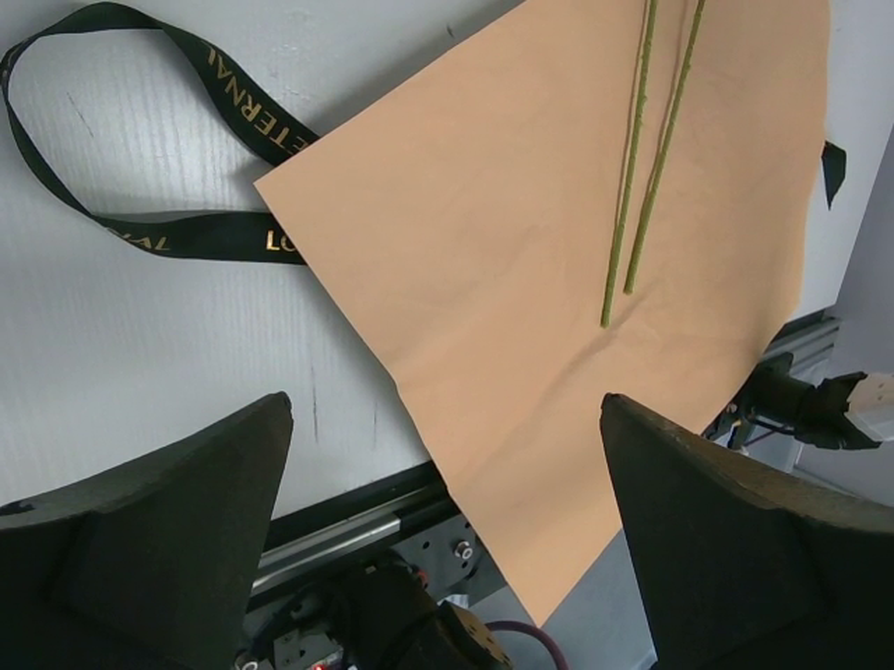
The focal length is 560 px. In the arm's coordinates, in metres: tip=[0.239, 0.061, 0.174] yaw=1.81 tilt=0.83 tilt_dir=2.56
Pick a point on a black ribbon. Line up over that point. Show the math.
Black ribbon: at (228, 236)
Where the gripper would land: (238, 285)
Gap right in the picture: about -0.003 m
Gap up in the picture: about 0.024 m
Picture right, in the arm's axes = (cos(yaw), sin(yaw)) = (cos(1.81), sin(1.81)) = (-0.237, 0.972)
Picture up, in the arm's axes = (-sin(yaw), cos(yaw)) = (-0.972, -0.237)
Move = gap right * picture right + gap up * picture up = -0.003 * (-0.237, 0.972) + 0.024 * (-0.972, -0.237) = (-0.023, -0.009) m
Goal = tip + move = (0.239, 0.061) + (-0.023, -0.009) = (0.216, 0.052) m
Length of the move = sqrt((-0.023)^2 + (-0.009)^2) = 0.025 m
Lined up already (within 0.02 m)? 0.025 >= 0.02, so no
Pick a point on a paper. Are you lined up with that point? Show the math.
Paper: at (451, 215)
Where the gripper would land: (238, 285)
Gap right in the picture: about 0.121 m
Gap up in the picture: about 0.024 m
Picture right, in the arm's axes = (cos(yaw), sin(yaw)) = (cos(1.81), sin(1.81)) = (-0.237, 0.972)
Picture up, in the arm's axes = (-sin(yaw), cos(yaw)) = (-0.972, -0.237)
Move = gap right * picture right + gap up * picture up = 0.121 * (-0.237, 0.972) + 0.024 * (-0.972, -0.237) = (-0.052, 0.112) m
Goal = tip + move = (0.239, 0.061) + (-0.052, 0.112) = (0.187, 0.173) m
Length of the move = sqrt((-0.052)^2 + 0.112^2) = 0.123 m
Lined up (within 0.02 m)? 0.123 >= 0.02, so no
